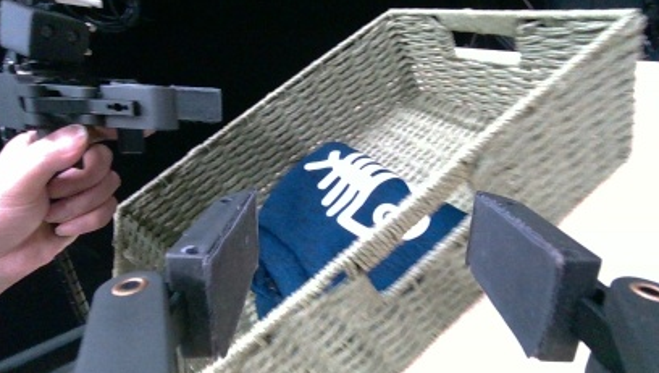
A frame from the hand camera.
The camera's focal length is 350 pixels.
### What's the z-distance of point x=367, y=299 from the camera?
195 mm

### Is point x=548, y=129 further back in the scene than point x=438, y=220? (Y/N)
N

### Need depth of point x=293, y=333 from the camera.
179 mm

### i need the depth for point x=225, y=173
391 mm

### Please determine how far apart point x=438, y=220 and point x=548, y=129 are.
91 mm

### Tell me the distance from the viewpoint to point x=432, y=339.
242 mm

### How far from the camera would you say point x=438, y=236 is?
247 mm

